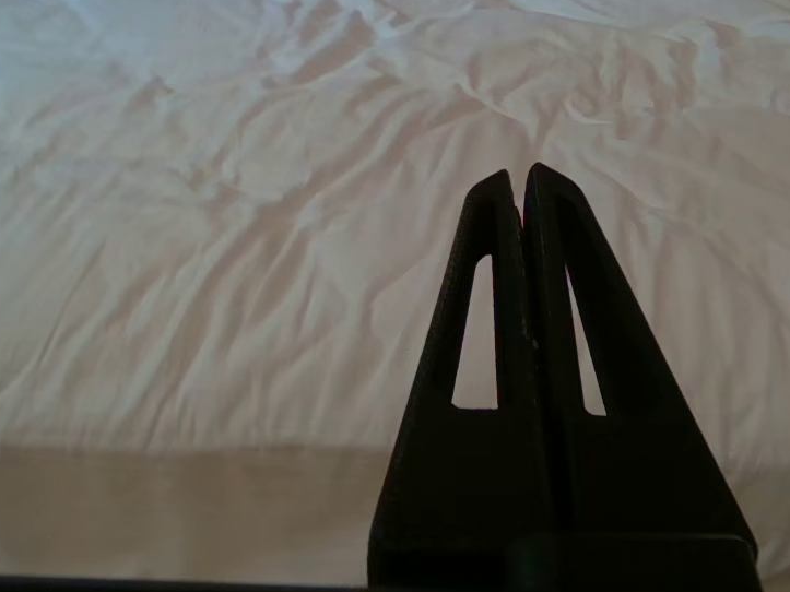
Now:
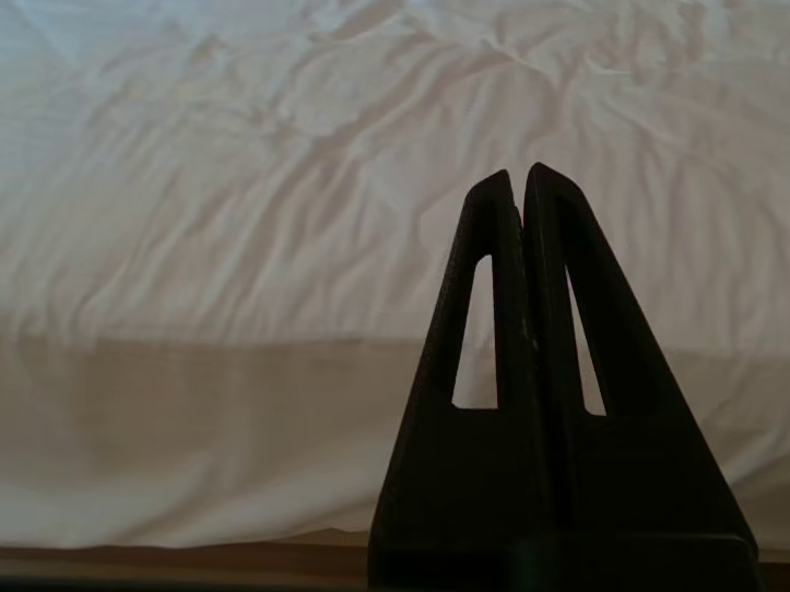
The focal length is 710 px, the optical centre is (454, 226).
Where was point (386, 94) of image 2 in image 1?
[343, 150]
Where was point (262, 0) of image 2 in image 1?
[216, 38]
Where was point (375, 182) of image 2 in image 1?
[324, 258]
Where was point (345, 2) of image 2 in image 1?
[306, 40]
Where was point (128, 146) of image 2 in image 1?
[49, 214]
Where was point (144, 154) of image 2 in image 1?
[66, 224]
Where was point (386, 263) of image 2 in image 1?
[332, 357]
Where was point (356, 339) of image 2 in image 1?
[296, 446]
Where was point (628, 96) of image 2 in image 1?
[612, 151]
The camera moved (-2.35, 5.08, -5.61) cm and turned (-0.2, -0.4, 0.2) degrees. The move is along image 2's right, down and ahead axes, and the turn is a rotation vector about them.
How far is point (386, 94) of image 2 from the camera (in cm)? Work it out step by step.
Same point in image 1: (343, 150)
Lens distortion: small
Corrected for the turn = (343, 150) rotated by (0.2, 0.4, -0.2) degrees = (348, 148)
Shift in y = 148 - 94 = 54 px
Pixels from centre = 148 - 226 = -78 px
Depth = (focal length * move down - pixels from centre * move ahead) / shift = (710 * 5.08 - (-78) * (-5.61)) / 54 = (3606.8 - 437.58) / 54 = 3169.22 / 54 = 58.7 cm
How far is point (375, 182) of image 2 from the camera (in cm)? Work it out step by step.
Same point in image 1: (324, 258)
Lens distortion: small
Corrected for the turn = (324, 258) rotated by (0.2, 0.4, -0.2) degrees = (329, 256)
Shift in y = 256 - 182 = 74 px
Pixels from centre = 256 - 226 = 30 px
Depth = (focal length * move down - pixels from centre * move ahead) / shift = (710 * 5.08 - 30 * (-5.61)) / 74 = (3606.8 - (-168.3)) / 74 = 3775.1 / 74 = 51.0 cm
